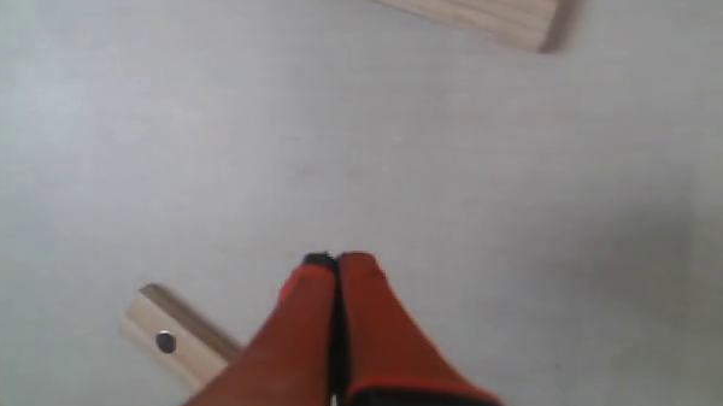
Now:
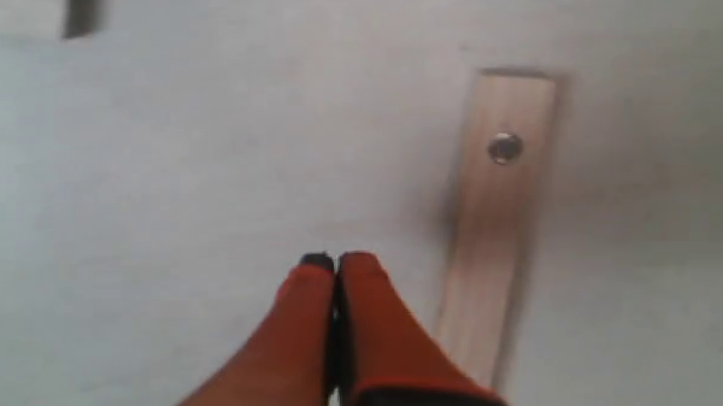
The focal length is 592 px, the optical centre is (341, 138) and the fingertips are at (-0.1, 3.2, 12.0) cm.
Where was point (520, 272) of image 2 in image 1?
out of view
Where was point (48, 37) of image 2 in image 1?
[528, 49]
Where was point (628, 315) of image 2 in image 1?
out of view
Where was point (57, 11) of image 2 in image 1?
[543, 29]
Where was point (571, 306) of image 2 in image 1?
out of view
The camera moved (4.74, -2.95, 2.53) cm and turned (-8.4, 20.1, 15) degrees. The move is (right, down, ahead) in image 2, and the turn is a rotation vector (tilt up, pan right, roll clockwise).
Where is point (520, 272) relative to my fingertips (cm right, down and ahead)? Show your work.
Match in image 1: out of view, so can't triangulate
Depth ≈ 16.5 cm
Right of the camera = (x − centre x) × depth / focal length = (520 − 341) × 16.5 / 592 = 5.0 cm
Down from the camera = (y − centre y) × depth / focal length = (272 − 138) × 16.5 / 592 = 3.7 cm
Offset = (right, down, depth) − fingertips = (5.0, 3.7, 16.5) − (-0.1, 3.2, 12.0) = (5.1, 0.5, 4.5) cm
Would the fingertips close on that exact spot? no
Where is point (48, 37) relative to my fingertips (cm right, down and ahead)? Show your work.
Match in image 1: (528, 49)
Lens distortion: small
With the camera's turn undone = (528, 49) rotated by (8.4, -20.1, -15) degrees = (279, -56)
Disparity in x = 279 − 48 = 231 px
Pixels from centre = 279 − 341 = -62 px
Depth = (focal length × move right − pixels from centre × move ahead) / disparity = (592 × 4.74 − (-62) × 2.53) / 231 = (2806.08 − (-156.86)) / 231 = 2962.94 / 231 = 12.8 cm
Right of the camera = (x − centre x) × depth / focal length = (48 − 341) × 12.8 / 592 = -6.3 cm
Down from the camera = (y − centre y) × depth / focal length = (37 − 138) × 12.8 / 592 = -2.2 cm
Offset = (right, down, depth) − fingertips = (-6.3, -2.2, 12.8) − (-0.1, 3.2, 12.0) = (-6.2, -5.4, 0.8) cm
Would the fingertips close on that exact spot? no
